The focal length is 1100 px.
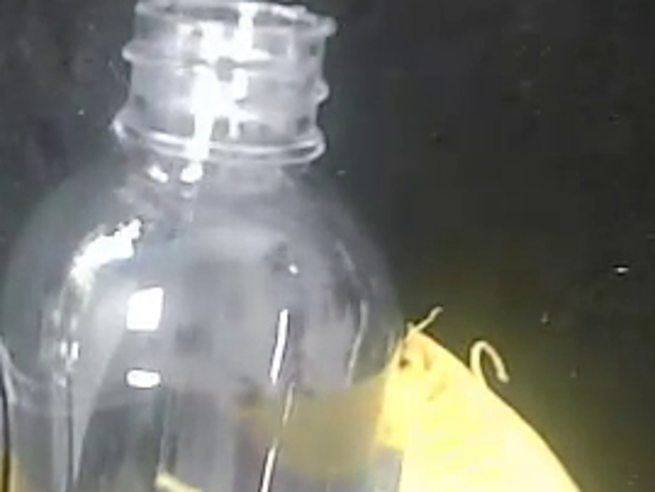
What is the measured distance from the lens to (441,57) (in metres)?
0.17

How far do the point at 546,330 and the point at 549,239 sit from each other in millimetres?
14

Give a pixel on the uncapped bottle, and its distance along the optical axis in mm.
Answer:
(205, 232), 109 mm

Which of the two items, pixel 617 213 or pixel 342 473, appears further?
pixel 617 213

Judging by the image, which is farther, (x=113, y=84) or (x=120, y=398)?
(x=113, y=84)

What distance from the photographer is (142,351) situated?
106mm

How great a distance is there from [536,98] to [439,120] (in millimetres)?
15

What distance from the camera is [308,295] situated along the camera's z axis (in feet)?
0.36

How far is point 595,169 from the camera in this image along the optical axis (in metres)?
0.18

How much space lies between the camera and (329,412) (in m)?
0.11

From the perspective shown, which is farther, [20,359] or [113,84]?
[113,84]

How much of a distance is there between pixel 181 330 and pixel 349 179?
0.231ft

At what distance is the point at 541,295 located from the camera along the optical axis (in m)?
0.18

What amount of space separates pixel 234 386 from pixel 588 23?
95 millimetres

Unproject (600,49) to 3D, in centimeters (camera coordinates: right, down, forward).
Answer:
(4.0, -3.0, 17.5)

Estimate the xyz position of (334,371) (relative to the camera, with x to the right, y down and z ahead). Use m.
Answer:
(0.001, 0.012, 0.111)

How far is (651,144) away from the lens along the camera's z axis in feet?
0.58

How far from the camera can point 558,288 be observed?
0.578ft
